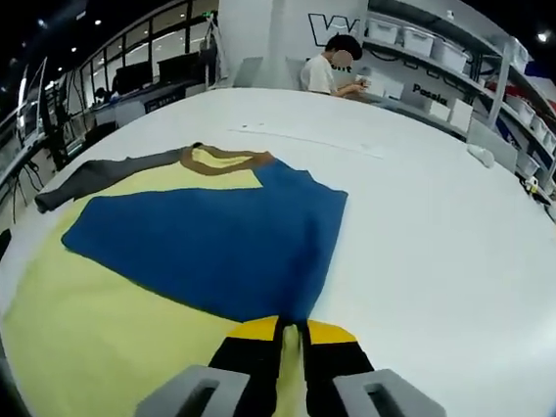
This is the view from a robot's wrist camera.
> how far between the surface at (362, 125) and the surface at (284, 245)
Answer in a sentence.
My estimate is 42.6 cm.
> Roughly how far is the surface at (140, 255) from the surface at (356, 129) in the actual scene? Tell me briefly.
45.2 cm
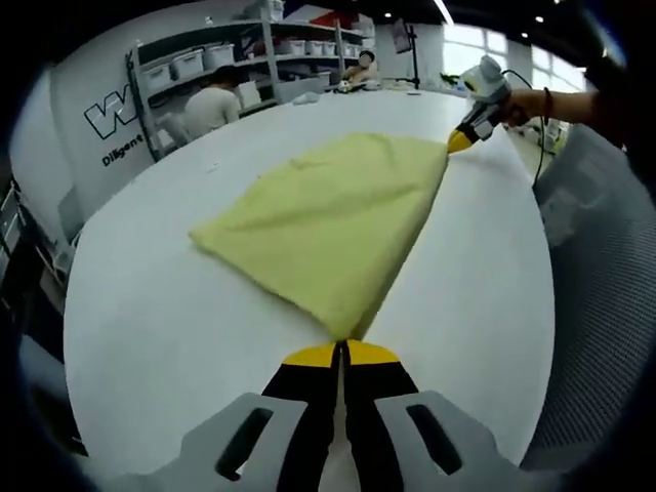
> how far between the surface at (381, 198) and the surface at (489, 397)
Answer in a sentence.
My estimate is 21.8 cm.
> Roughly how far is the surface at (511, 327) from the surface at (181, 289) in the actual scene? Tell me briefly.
30.7 cm
